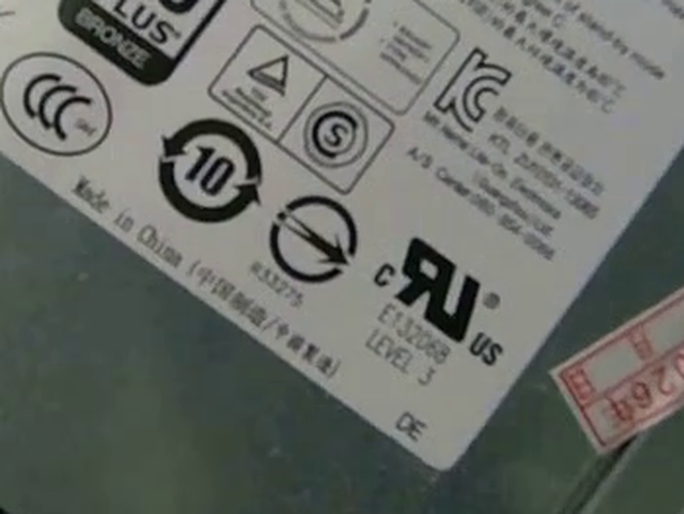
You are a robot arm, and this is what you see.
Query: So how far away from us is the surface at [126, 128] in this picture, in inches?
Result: 2.0 inches
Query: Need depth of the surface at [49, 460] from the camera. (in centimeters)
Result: 5.1 centimeters
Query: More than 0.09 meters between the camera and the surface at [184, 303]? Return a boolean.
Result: false
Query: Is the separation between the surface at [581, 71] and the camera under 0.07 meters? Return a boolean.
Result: true
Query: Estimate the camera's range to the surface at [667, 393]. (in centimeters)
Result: 5.7 centimeters
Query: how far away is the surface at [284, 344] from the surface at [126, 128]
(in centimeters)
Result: 1.8 centimeters
